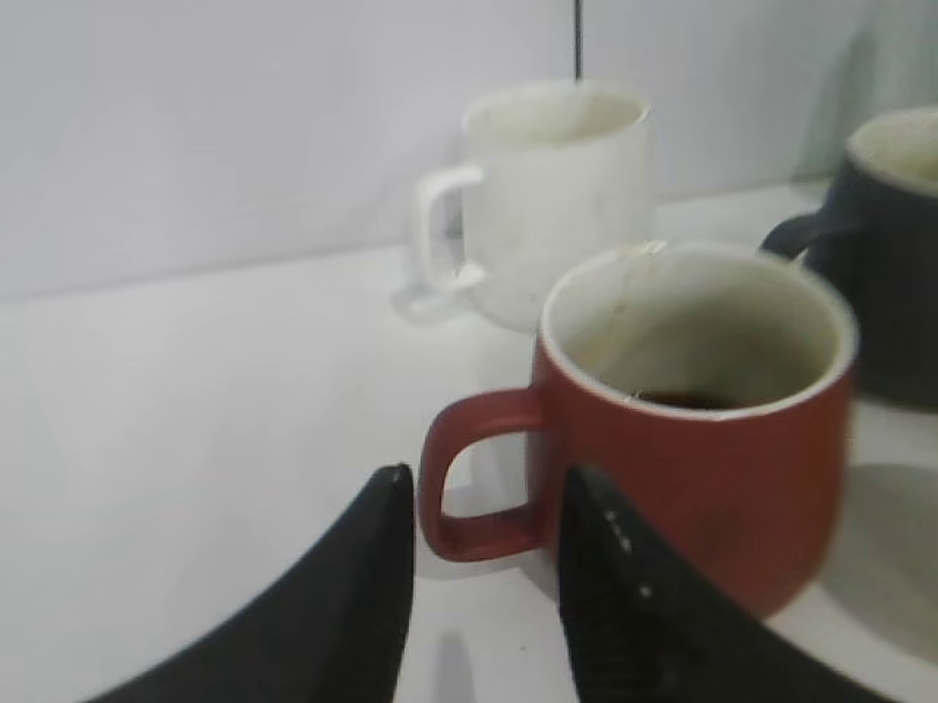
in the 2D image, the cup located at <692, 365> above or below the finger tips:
above
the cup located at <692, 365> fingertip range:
0.124 metres
